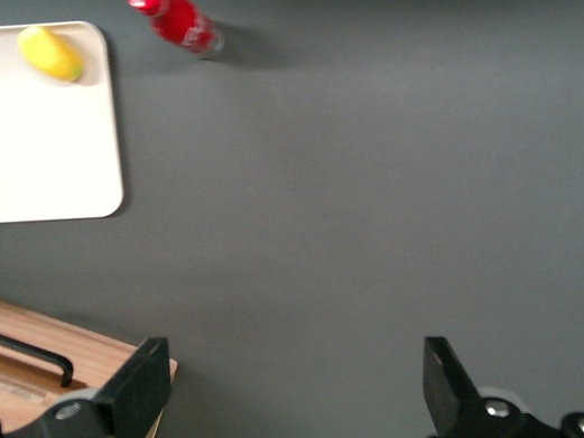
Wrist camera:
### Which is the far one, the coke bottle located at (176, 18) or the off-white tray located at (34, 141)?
It would be the off-white tray.

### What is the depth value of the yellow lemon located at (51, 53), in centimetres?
Roughly 54.4 centimetres from the viewpoint.

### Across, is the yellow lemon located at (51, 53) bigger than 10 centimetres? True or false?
false

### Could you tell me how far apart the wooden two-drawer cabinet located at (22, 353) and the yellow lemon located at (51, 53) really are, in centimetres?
Somewhere around 37.1 centimetres.

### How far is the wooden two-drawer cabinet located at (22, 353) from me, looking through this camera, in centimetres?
Somewhere near 50.8 centimetres.

